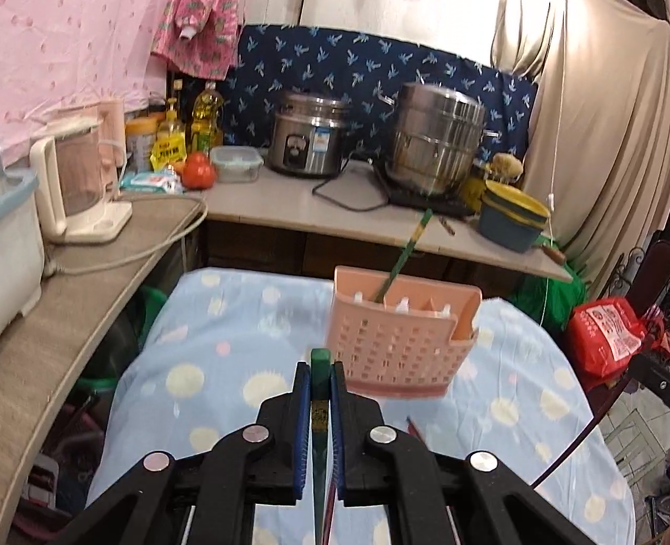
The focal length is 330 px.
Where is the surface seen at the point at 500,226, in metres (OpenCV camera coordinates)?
(0.472, -0.135, 0.836)

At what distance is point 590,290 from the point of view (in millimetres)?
1159

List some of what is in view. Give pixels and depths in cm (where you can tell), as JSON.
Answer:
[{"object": "rice cooker", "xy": [309, 139], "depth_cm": 90.5}, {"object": "pink perforated utensil basket", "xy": [399, 350], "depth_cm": 36.5}, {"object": "steel steamer pot", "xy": [436, 144], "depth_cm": 82.3}, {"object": "green chopstick", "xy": [319, 451]}, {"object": "blue spotted cloth", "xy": [225, 366], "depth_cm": 39.9}]

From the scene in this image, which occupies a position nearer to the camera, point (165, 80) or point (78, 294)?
point (78, 294)

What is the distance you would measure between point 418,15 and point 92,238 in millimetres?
1362

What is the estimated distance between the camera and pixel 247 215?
28.35 inches

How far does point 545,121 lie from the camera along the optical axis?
36.42 inches

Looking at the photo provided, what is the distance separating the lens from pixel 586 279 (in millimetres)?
1178

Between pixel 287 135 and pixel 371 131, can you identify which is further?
pixel 371 131

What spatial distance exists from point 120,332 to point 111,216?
0.816 feet

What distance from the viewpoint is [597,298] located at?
1119mm

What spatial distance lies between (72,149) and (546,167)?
4.706ft

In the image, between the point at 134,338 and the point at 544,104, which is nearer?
the point at 134,338

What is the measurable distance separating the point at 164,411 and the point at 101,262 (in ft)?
0.920

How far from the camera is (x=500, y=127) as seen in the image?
106.8 centimetres

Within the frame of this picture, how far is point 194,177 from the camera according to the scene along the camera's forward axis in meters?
0.771

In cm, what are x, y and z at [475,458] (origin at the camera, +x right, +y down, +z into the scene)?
(3.3, 4.2, 6.0)

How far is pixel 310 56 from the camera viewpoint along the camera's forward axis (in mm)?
999
